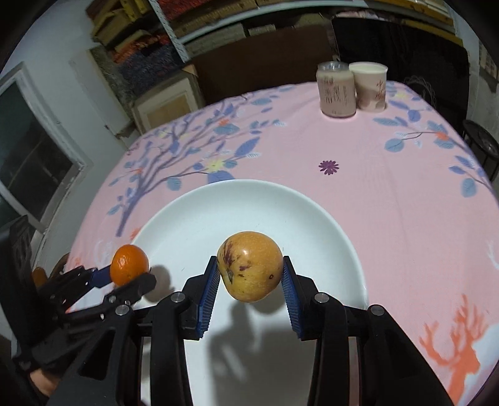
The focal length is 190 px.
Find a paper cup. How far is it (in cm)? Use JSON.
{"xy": [370, 75], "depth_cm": 20.2}
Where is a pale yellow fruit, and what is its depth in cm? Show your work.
Pixel: (248, 258)
Opposite edges: (239, 232), (264, 297)
Apparent size = sqrt((264 - 239)^2 + (297 - 232)^2) = 70 px
Real size: about 4.2 cm
Distance = focal length * real size / apparent size = 190 * 4.2 / 70 = 11.4 cm
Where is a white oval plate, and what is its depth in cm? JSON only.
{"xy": [250, 358], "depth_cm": 12.8}
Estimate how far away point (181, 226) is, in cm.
22.4
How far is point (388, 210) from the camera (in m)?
0.166
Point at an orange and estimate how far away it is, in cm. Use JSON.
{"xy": [130, 261], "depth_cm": 14.6}
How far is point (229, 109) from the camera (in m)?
0.410
